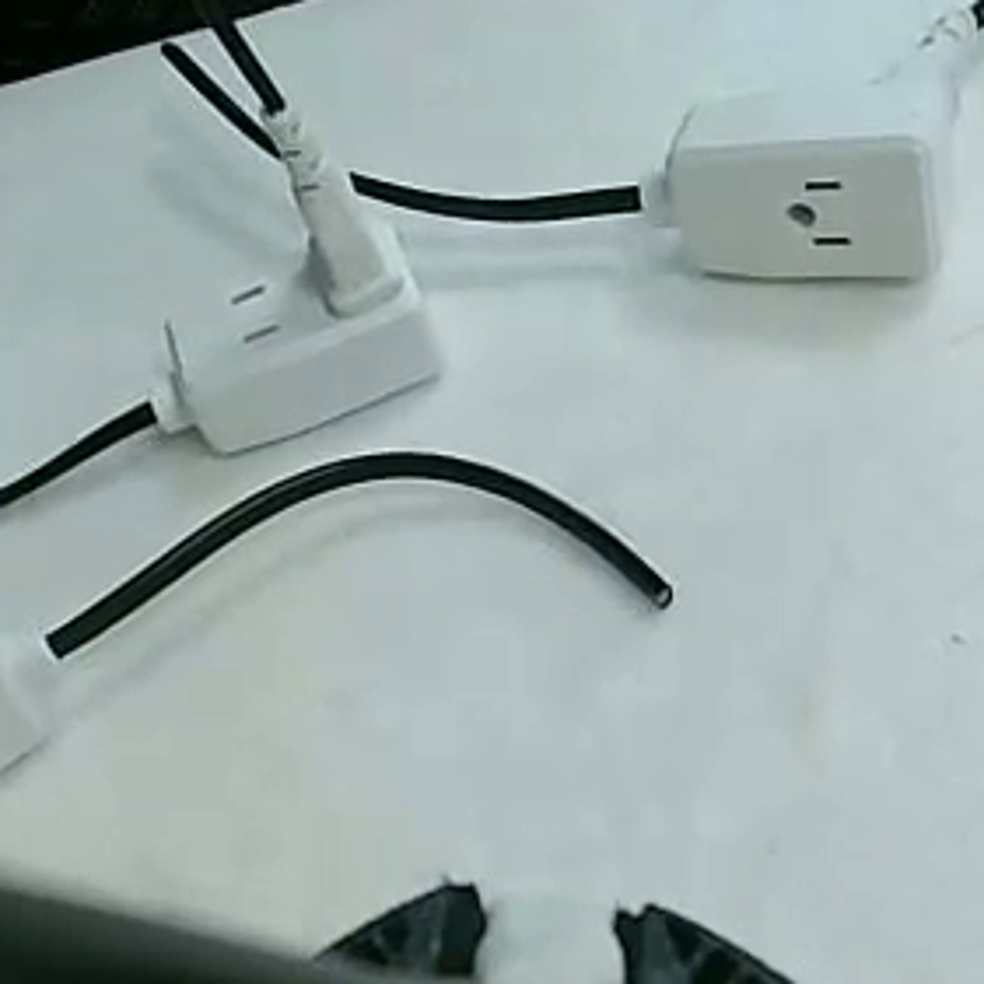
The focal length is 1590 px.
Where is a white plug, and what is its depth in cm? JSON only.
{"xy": [796, 183], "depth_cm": 26.3}
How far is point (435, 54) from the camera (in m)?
0.338
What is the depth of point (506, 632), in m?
0.263
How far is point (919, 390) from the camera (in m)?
0.265
